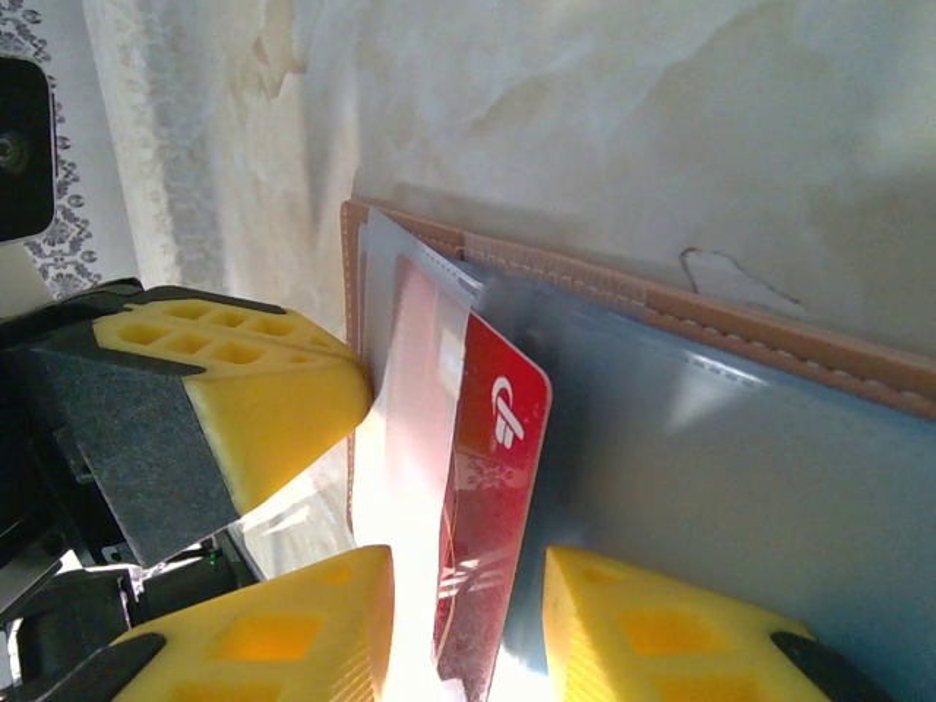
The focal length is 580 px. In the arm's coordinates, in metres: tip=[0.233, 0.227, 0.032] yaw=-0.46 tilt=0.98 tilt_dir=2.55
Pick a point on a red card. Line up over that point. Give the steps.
Red card: at (490, 483)
Spot straight below the gripper: (505, 558)
Offset right in the image ~ -0.003 m
Offset up in the image ~ 0.013 m
Image right, in the arm's axes = (cos(yaw), sin(yaw)) = (cos(-0.46), sin(-0.46)) = (0.896, -0.444)
Image up, in the arm's axes = (-sin(yaw), cos(yaw)) = (0.444, 0.896)
Move = offset right * image right + offset up * image up = -0.003 * (0.896, -0.444) + 0.013 * (0.444, 0.896) = (0.003, 0.013) m
Goal = tip + move = (0.233, 0.227) + (0.003, 0.013) = (0.236, 0.240) m
Length of the move = sqrt(0.003**2 + 0.013**2) = 0.013 m
Lined up before moving (within 0.02 m)? 0.013 < 0.02, so yes
